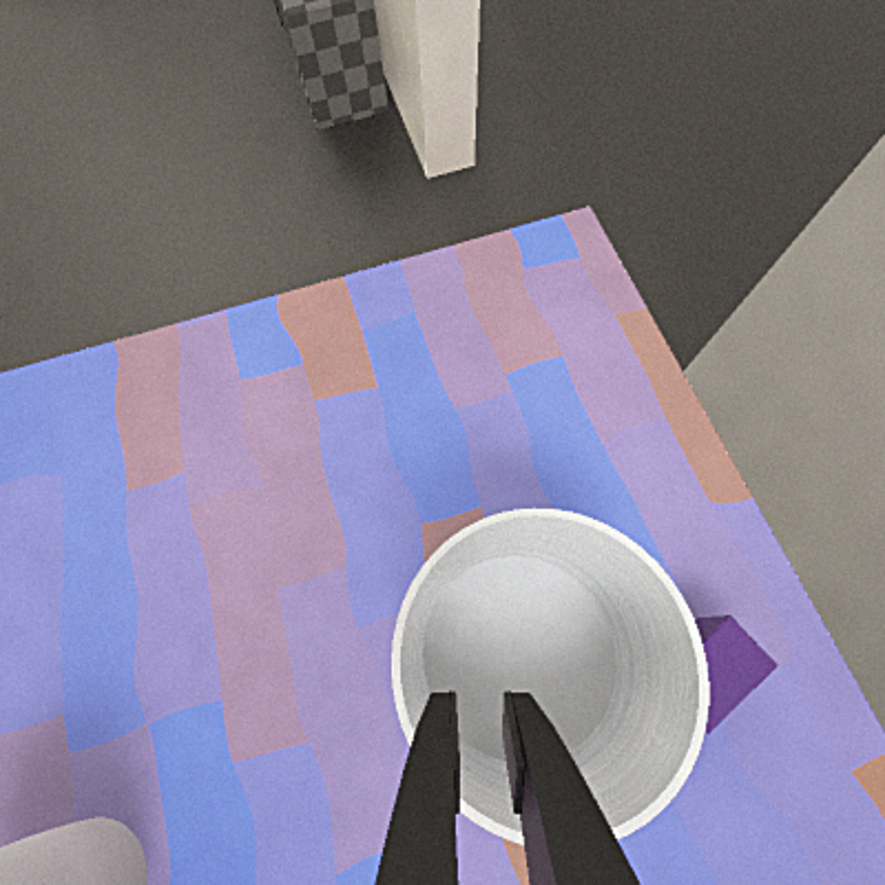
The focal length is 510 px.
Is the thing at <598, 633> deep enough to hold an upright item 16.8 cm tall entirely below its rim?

No.

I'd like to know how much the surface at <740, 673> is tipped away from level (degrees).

0°.

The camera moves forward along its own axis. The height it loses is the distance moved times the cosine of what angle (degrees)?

21°.

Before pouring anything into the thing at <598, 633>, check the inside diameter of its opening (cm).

12.5 cm.

